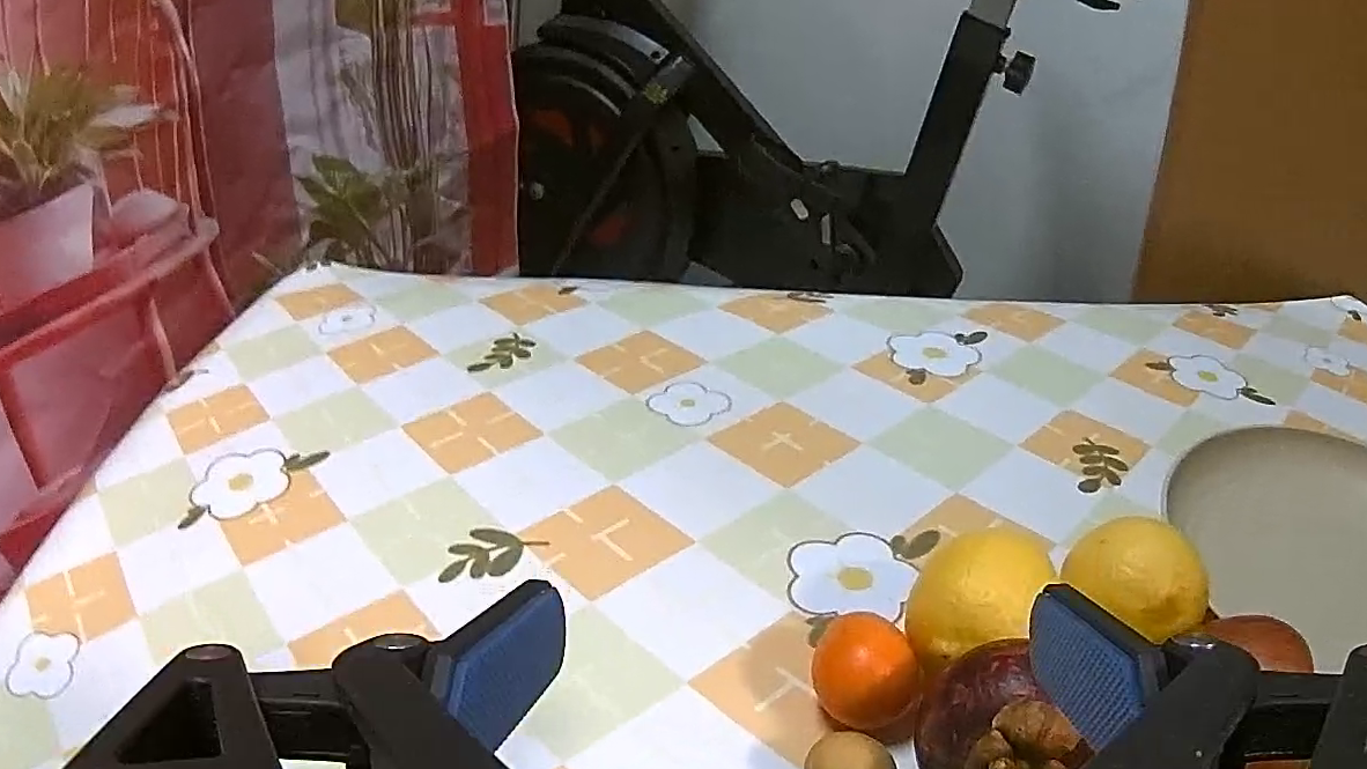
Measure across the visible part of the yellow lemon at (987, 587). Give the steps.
Physical size ≈ 5.6 cm
Opposite edges: (904, 618), (1052, 564)
Size in the image = sqrt((1052 - 904)^2 + (618 - 564)^2) = 158 px
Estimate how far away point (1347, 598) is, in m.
0.333
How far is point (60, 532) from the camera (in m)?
0.312
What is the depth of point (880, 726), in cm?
27.6
